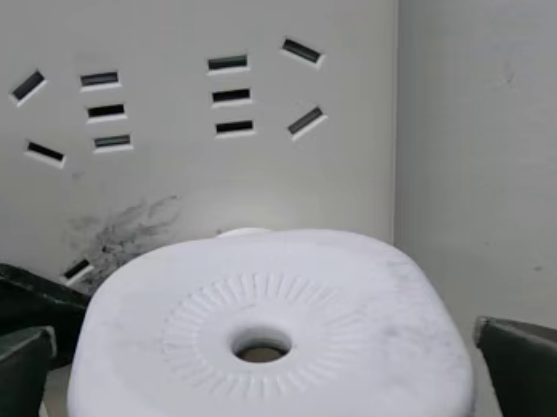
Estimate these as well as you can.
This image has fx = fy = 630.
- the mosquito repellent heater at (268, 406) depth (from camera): 0.08 metres
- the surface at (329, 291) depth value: 0.11 metres
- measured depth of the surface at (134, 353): 0.09 metres
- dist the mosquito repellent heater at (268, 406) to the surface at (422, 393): 0.02 metres
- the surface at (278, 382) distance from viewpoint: 0.09 metres
